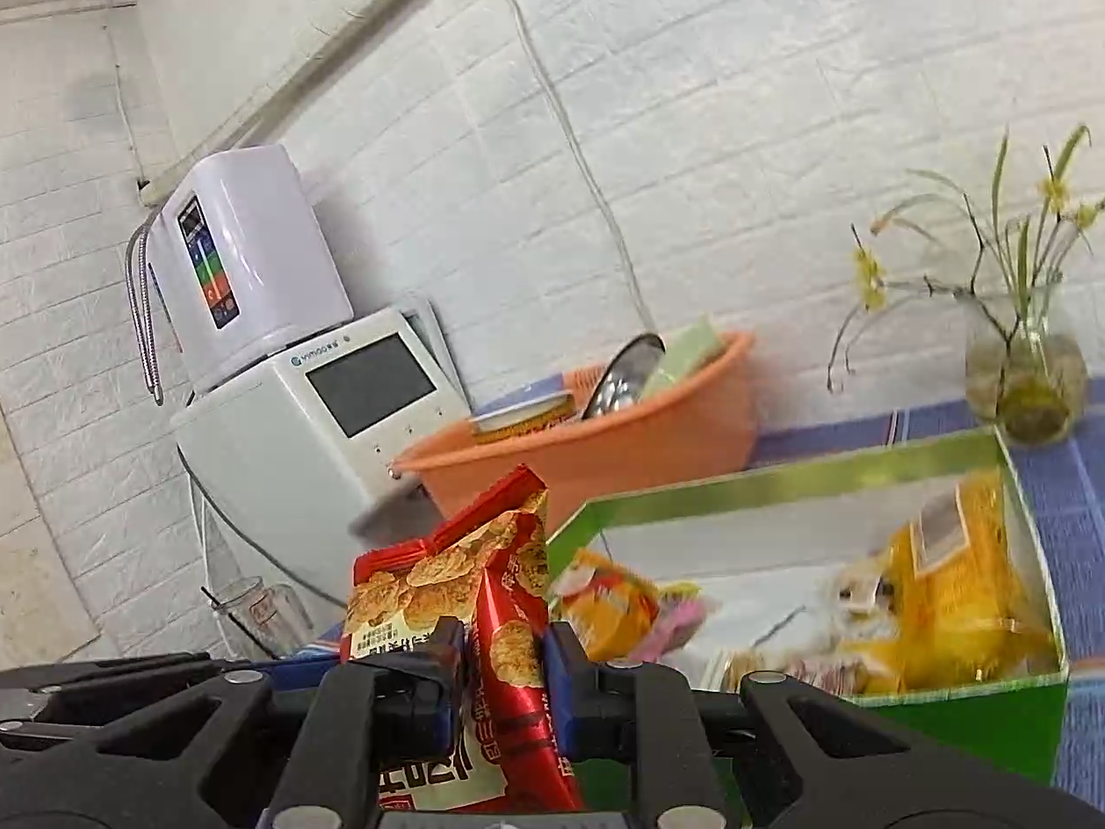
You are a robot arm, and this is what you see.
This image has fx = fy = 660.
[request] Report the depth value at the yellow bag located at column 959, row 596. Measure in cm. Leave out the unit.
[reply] 17.5
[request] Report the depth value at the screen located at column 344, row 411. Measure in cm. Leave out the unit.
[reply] 75.0
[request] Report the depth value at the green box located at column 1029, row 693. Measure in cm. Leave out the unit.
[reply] 13.5
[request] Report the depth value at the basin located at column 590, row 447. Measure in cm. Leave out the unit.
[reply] 46.8
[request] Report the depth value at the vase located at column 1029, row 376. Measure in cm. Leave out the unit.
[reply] 35.8
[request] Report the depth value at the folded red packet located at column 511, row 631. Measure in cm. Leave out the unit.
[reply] 13.7
